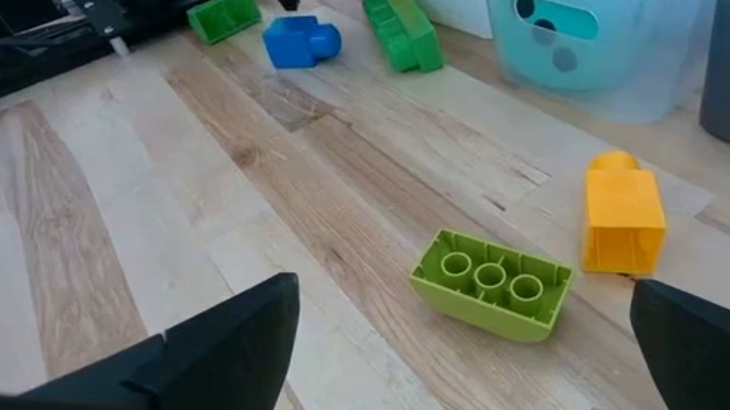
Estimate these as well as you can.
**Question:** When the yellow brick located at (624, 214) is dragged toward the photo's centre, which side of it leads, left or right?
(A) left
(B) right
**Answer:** A

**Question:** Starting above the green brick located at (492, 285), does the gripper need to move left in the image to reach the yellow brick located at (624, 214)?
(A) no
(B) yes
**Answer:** A

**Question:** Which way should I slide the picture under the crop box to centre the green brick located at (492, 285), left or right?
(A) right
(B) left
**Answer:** B

